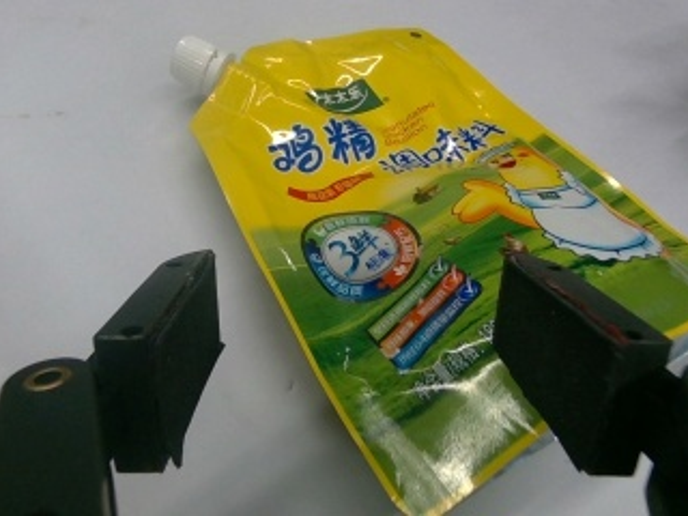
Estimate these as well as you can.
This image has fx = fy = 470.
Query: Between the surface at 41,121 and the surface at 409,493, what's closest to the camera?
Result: the surface at 409,493
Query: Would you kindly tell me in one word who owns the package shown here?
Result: Unknown
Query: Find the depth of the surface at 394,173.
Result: 18.8 centimetres
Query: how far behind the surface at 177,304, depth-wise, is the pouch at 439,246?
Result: 7.8 centimetres
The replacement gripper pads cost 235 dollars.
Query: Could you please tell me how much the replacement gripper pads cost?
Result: The replacement gripper pads cost 235 dollars.
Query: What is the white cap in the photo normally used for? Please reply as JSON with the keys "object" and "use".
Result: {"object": "white cap", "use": "closing the spout of a package so its contents stay sealed in"}
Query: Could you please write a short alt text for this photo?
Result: A yellow and green spouted pouch with a cartoon chicken on it lies on a pale surface between two black gripper fingers.
